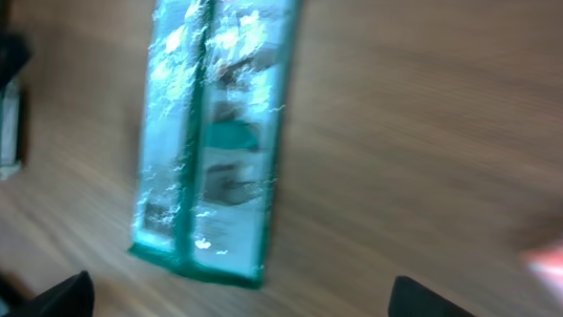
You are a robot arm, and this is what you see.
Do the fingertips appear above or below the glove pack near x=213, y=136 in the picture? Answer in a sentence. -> The fingertips appear below the glove pack near x=213, y=136 in the picture.
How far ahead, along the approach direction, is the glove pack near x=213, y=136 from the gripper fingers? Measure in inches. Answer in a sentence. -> Looking down the gripper's axis, the fingertips are behind the glove pack near x=213, y=136 by 7.9 in.
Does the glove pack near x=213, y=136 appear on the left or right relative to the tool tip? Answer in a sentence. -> With the gripper as reference, the glove pack near x=213, y=136 sits to the left.
